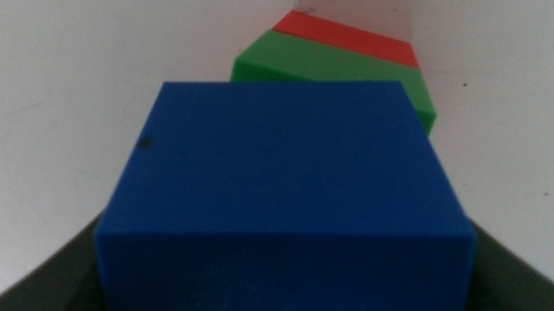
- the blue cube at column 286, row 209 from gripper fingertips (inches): 1.0
